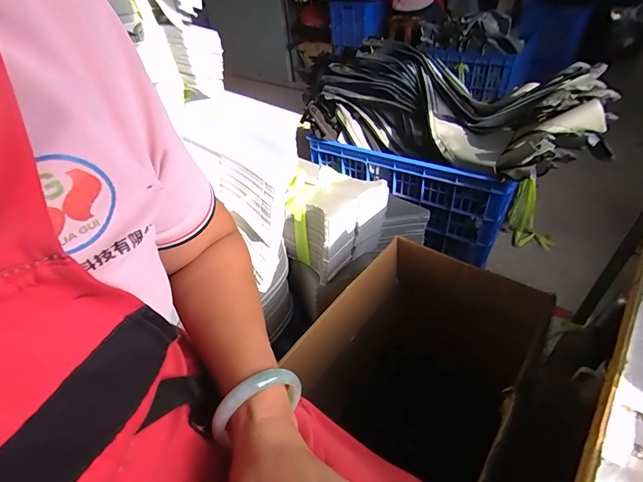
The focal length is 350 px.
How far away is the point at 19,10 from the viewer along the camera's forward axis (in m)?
0.148

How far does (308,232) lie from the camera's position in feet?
3.113

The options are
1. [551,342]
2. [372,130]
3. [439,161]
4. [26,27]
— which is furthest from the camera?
[372,130]

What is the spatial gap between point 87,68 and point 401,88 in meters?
1.387

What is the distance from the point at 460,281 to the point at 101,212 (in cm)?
77.6

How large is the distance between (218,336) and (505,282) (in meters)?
0.629

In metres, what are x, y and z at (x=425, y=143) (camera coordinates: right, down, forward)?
(0.409, -0.383, 1.378)

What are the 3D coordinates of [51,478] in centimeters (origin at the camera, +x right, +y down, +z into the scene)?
(-11.5, 10.1, 14.9)

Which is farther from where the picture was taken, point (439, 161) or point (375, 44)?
point (375, 44)

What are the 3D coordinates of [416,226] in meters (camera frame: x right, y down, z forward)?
(0.333, -0.049, 1.224)

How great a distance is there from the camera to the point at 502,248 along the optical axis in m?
1.630

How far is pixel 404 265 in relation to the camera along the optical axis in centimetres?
90.8

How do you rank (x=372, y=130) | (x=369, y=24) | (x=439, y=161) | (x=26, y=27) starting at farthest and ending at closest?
(x=369, y=24) > (x=372, y=130) > (x=439, y=161) > (x=26, y=27)

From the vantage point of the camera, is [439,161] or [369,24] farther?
[369,24]

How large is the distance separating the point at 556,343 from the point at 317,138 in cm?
109.8

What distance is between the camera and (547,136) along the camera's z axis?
1.046m

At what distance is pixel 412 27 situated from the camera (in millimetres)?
2255

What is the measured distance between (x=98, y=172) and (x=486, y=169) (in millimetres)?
1190

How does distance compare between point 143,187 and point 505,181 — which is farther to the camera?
point 505,181

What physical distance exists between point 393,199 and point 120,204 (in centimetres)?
115.4

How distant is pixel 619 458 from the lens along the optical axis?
255 millimetres

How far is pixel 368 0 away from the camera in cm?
239.2

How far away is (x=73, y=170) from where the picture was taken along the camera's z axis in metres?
0.151
